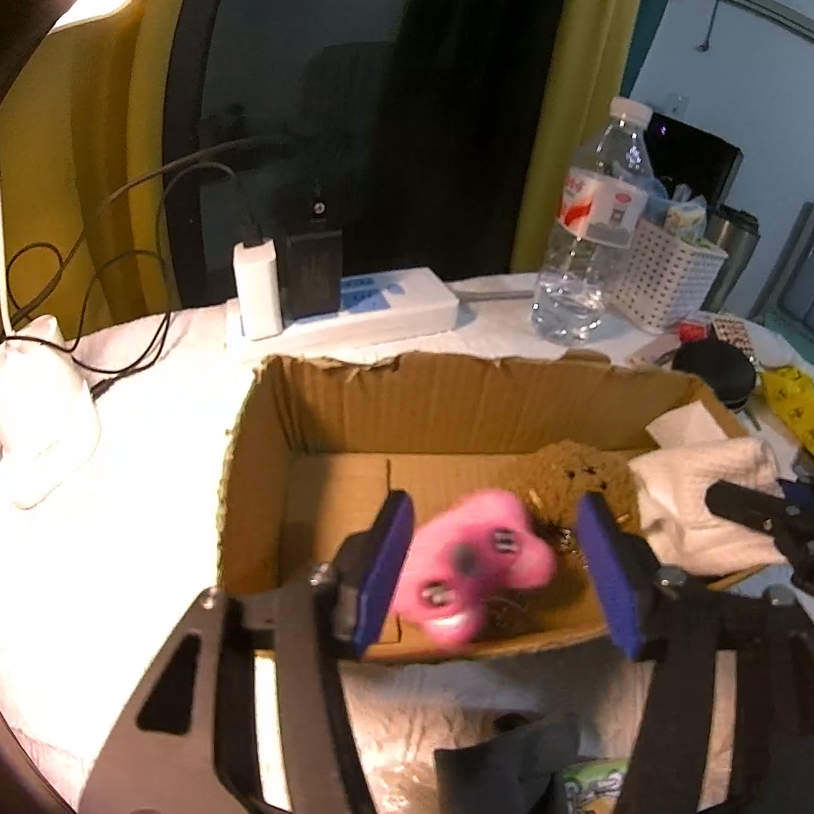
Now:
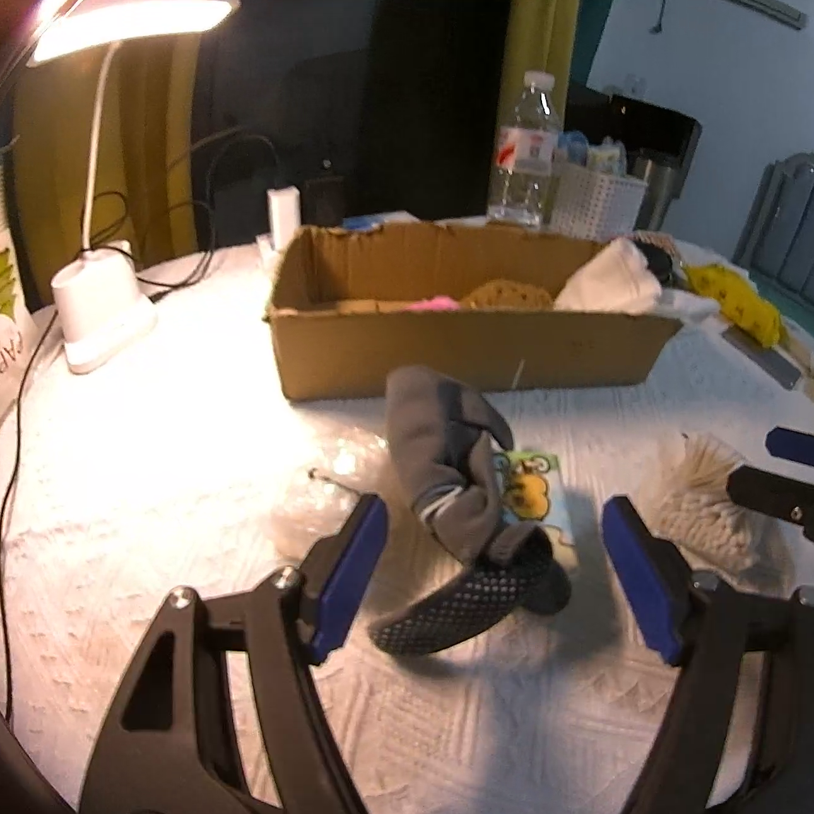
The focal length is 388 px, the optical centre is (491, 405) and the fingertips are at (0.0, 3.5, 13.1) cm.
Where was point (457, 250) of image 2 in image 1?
[511, 394]
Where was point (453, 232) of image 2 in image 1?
[509, 370]
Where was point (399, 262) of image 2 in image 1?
[423, 409]
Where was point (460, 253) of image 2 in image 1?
[516, 397]
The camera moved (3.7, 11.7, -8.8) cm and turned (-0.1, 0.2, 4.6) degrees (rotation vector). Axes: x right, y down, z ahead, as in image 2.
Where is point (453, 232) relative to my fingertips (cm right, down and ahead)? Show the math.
Same point in image 1: (509, 370)
Lens distortion: too large to triangulate
Depth ≈ 28.3 cm
Right of the camera ≈ -3.0 cm
Down from the camera ≈ -13.6 cm
From the fingertips = (right, down, depth) − fingertips = (-3.0, -13.6, 28.3) − (0.0, 3.5, 13.1) = (-3.0, -17.1, 15.2) cm
Between the fingers? no
